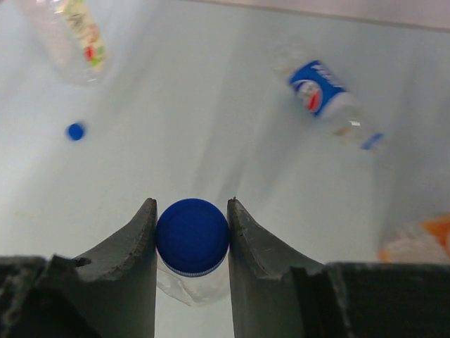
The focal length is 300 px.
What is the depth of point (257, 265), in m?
0.072
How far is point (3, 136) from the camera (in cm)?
56.6
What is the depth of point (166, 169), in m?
0.488
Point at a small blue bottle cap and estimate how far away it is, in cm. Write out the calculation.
Position in the image: (192, 227)
Endpoints: (190, 198), (195, 276)
Size in the image = √((195 − 190)² + (276 − 198)²) = 78 px
Actual size ≈ 3.0 cm
Distance from the camera = focal length × actual size ÷ size in the image = 300 × 3.0 ÷ 78 = 11.5 cm
